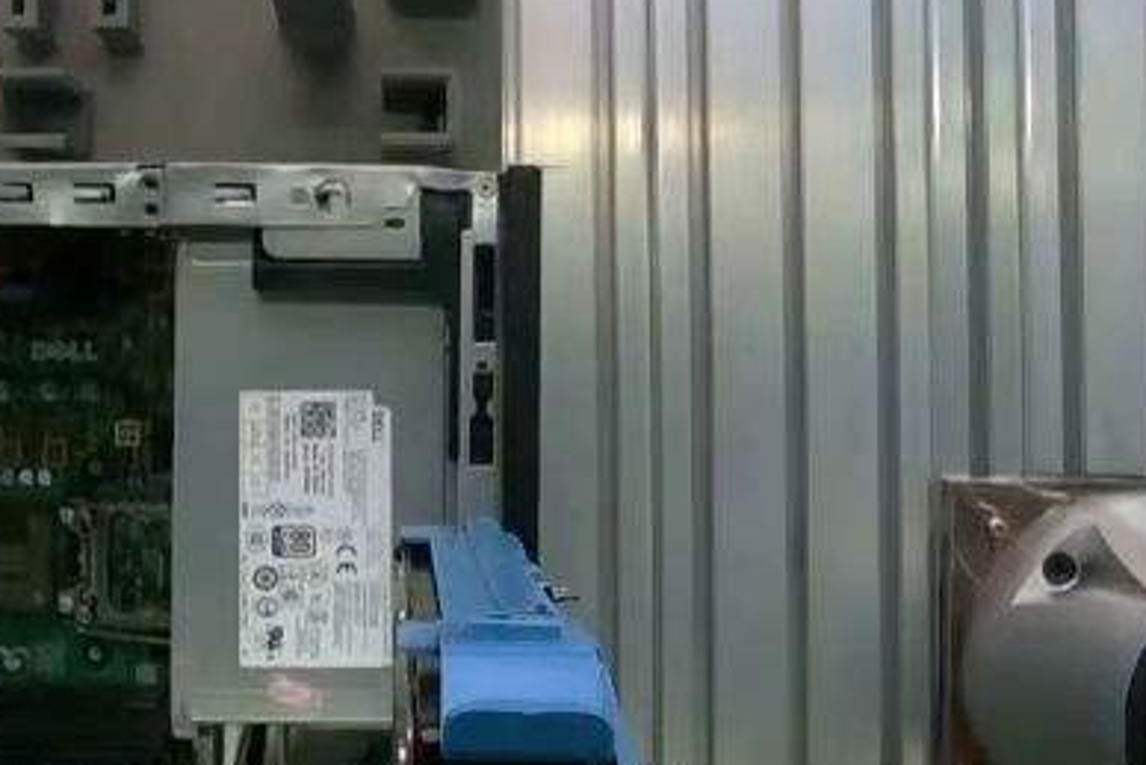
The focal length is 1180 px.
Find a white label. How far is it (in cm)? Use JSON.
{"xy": [314, 447], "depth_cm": 33.1}
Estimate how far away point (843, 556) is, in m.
0.494
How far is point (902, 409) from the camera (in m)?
0.495
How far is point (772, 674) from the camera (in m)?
0.493
